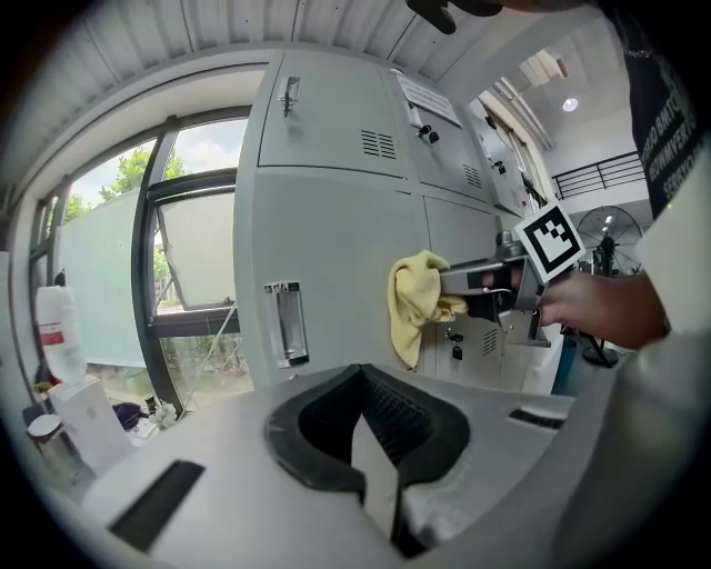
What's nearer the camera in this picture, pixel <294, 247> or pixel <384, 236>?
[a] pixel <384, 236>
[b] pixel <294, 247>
[b]
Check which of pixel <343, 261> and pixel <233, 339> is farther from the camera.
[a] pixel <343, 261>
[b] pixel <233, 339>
[b]
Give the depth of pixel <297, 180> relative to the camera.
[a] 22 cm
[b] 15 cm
[a]
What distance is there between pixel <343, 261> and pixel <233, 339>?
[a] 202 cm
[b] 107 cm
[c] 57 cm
[b]
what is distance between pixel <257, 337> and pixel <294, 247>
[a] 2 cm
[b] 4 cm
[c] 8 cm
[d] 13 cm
[d]
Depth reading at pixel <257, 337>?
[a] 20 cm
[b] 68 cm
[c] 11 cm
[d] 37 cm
[a]
